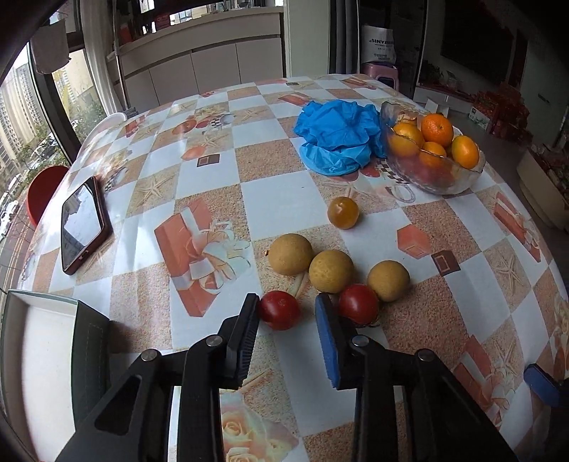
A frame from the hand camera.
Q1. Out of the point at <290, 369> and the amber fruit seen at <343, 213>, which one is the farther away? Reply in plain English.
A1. When the point at <290, 369> and the amber fruit seen at <343, 213> are compared by camera distance, the farther is the amber fruit seen at <343, 213>.

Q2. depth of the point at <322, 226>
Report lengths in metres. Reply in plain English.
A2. The z-distance from the camera to the point at <322, 226> is 0.161 m.

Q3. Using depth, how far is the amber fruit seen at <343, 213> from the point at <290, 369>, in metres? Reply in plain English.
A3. The Euclidean distance from the amber fruit seen at <343, 213> to the point at <290, 369> measures 0.105 m.

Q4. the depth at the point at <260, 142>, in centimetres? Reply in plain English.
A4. Seen from the camera, the point at <260, 142> lies at a depth of 23.3 cm.

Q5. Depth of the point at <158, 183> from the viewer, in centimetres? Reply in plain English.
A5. The range from the camera to the point at <158, 183> is 20.3 cm.

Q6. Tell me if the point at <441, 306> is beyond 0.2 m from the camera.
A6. no

